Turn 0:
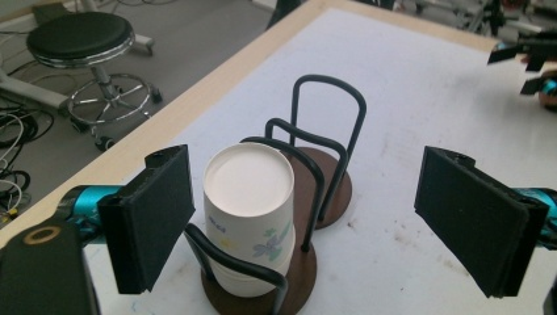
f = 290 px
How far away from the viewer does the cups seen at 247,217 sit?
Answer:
153 mm
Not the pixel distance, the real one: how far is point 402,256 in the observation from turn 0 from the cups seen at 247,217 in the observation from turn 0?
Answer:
205 mm
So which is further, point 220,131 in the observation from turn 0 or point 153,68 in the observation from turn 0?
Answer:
point 153,68 in the observation from turn 0
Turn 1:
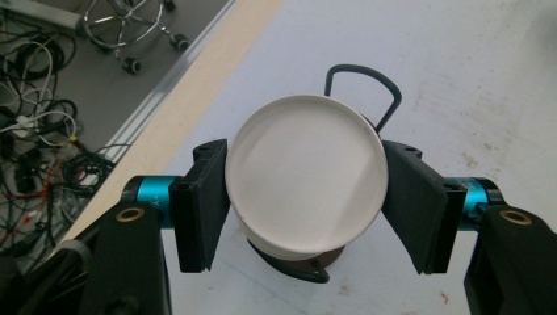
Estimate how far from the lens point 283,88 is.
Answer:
391 mm
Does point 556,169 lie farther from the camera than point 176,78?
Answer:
no
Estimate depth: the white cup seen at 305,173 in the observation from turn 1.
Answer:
89 mm
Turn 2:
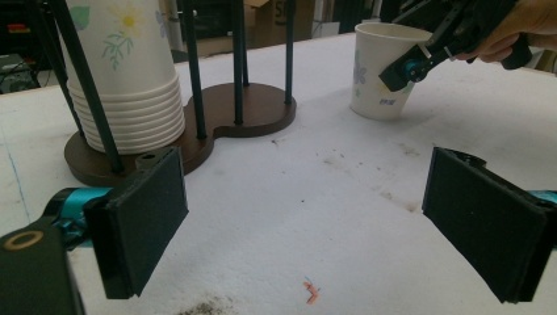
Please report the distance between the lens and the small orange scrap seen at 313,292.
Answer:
135 mm
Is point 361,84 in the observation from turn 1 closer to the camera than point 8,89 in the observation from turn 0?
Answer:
yes
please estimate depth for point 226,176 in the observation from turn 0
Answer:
172 mm
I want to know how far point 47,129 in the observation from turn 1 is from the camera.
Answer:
1155 mm
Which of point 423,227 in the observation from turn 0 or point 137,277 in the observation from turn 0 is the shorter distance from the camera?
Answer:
point 137,277 in the observation from turn 0
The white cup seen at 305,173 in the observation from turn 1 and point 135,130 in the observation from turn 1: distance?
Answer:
1199 mm
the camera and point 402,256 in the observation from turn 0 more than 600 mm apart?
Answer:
no
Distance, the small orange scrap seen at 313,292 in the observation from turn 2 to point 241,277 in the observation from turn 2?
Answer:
35 mm
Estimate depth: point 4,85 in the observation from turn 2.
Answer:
1174 mm
